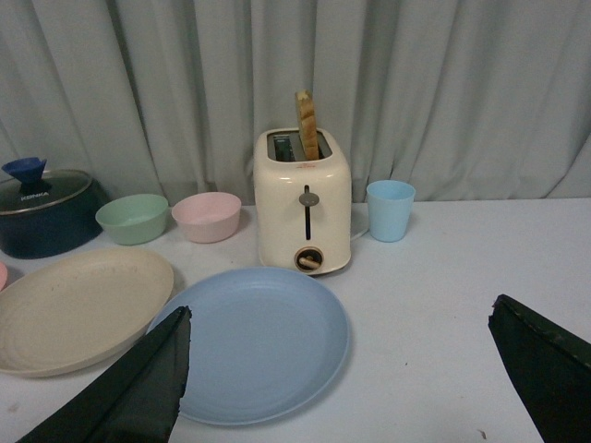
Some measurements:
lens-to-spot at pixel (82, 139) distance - 62.5 centimeters.
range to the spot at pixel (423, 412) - 34.5 centimeters.
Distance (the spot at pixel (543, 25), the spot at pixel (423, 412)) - 55.9 centimeters.
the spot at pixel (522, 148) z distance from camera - 64.4 centimeters.
